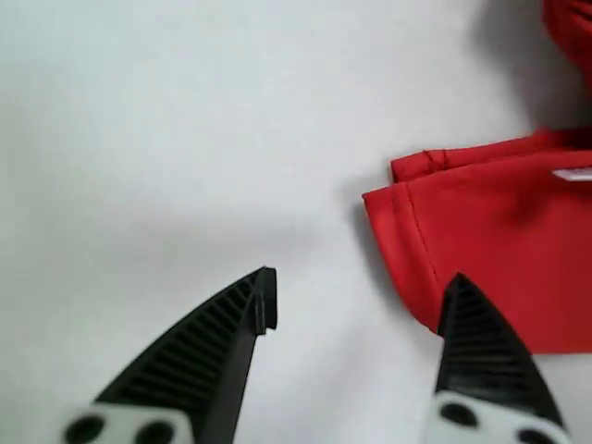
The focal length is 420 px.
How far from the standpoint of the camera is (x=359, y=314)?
6.91 inches

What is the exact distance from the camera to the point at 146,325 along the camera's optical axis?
183 millimetres

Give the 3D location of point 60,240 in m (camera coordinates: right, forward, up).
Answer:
(-0.095, 0.178, -0.010)

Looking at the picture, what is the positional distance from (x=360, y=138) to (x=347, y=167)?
0.040 feet

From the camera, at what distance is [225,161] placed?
0.166m

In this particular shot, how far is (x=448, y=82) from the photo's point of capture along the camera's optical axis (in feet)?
0.498

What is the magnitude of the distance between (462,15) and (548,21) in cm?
2.7

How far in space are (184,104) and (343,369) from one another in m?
0.128

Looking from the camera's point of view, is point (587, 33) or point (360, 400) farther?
point (360, 400)

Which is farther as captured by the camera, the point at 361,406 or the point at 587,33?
the point at 361,406

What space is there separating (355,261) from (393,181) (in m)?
0.035

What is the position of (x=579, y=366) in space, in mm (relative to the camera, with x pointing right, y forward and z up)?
(119, 170, -61)

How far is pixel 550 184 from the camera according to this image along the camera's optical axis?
14.7 cm

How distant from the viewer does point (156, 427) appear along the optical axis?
71 millimetres

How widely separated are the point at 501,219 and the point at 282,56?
100 millimetres

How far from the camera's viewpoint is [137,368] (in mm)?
87

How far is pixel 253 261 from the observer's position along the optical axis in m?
0.173

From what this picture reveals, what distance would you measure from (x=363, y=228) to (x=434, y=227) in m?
0.026

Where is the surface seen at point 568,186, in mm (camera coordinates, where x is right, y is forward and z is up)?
(99, 148, 11)

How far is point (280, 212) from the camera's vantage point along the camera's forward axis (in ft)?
0.552
